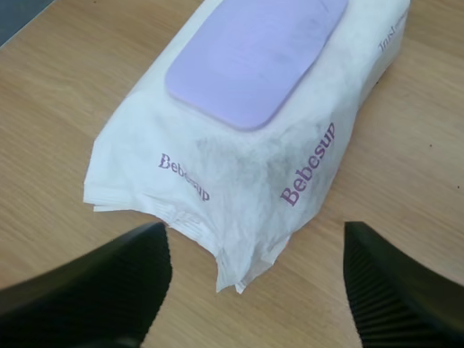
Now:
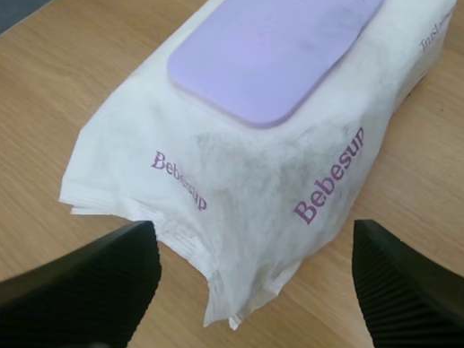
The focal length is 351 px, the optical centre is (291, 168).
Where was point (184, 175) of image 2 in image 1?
[188, 173]
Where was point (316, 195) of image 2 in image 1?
[298, 182]
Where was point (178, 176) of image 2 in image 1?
[182, 173]
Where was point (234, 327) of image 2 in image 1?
[240, 292]
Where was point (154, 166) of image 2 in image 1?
[161, 166]
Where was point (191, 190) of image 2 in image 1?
[195, 185]
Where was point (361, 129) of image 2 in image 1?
[331, 124]
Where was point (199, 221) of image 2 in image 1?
[204, 209]
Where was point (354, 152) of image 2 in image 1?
[327, 144]
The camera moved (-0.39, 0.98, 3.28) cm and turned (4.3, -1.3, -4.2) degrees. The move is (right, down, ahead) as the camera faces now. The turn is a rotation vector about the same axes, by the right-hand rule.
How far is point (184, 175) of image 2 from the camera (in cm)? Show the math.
Match in image 1: (188, 173)
Lens distortion: small
Corrected for the turn = (188, 173) rotated by (-4.3, 1.3, 4.2) degrees = (195, 192)
Shift in y = 192 - 175 = 17 px
Pixels from centre = 192 - 168 = 24 px
Depth = (focal length * move down - pixels from centre * move ahead) / shift = (351 * 0.98 - 24 * 3.28) / 17 = (343.98 - 78.72) / 17 = 265.26 / 17 = 15.6 cm
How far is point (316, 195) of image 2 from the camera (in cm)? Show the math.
Match in image 1: (298, 182)
Lens distortion: small
Corrected for the turn = (298, 182) rotated by (-4.3, 1.3, 4.2) degrees = (304, 209)
Shift in y = 209 - 195 = 14 px
Pixels from centre = 209 - 168 = 41 px
Depth = (focal length * move down - pixels from centre * move ahead) / shift = (351 * 0.98 - 41 * 3.28) / 14 = (343.98 - 134.48) / 14 = 209.5 / 14 = 15.0 cm
